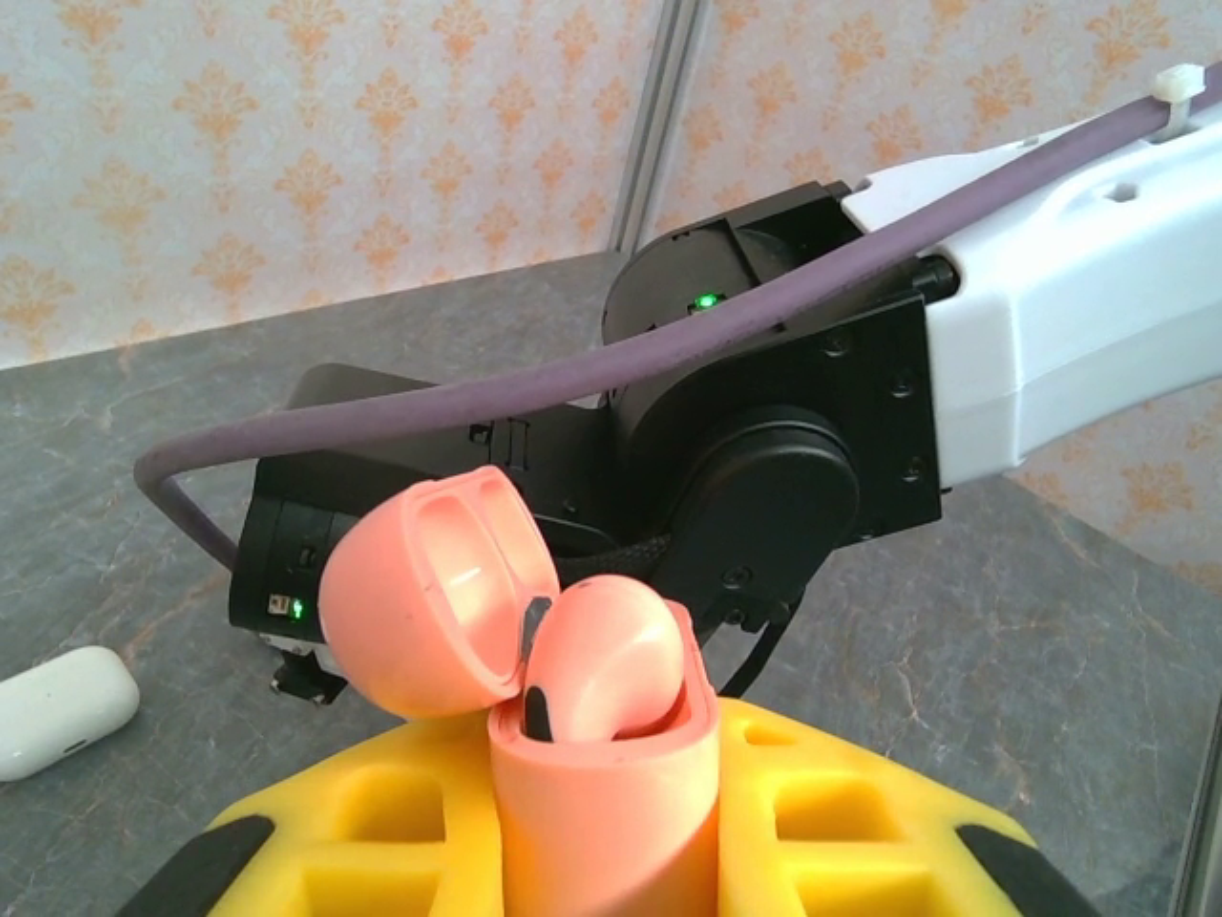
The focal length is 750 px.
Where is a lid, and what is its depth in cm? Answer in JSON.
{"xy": [430, 587], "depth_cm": 6.1}
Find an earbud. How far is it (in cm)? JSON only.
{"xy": [604, 663], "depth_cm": 6.5}
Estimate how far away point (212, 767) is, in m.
0.327
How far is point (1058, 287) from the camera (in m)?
0.138
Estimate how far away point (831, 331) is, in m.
0.135
